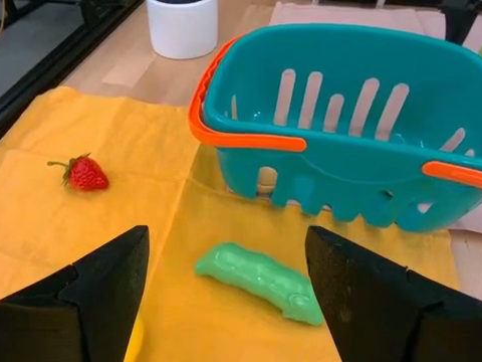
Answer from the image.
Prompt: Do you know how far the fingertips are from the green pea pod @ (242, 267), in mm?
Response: 117 mm

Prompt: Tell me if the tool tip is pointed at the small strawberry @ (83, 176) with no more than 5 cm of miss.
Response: no

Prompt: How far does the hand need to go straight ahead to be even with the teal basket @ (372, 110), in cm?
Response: 22.9 cm

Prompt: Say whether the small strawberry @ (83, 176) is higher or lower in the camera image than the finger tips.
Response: higher

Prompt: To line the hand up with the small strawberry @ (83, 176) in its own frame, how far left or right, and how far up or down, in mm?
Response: 112 mm left; 35 mm down

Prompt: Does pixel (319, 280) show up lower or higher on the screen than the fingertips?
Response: lower

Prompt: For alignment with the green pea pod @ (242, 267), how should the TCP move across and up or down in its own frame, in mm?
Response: 18 mm right; 72 mm down

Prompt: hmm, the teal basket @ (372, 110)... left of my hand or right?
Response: right

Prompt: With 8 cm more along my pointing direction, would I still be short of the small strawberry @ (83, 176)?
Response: yes

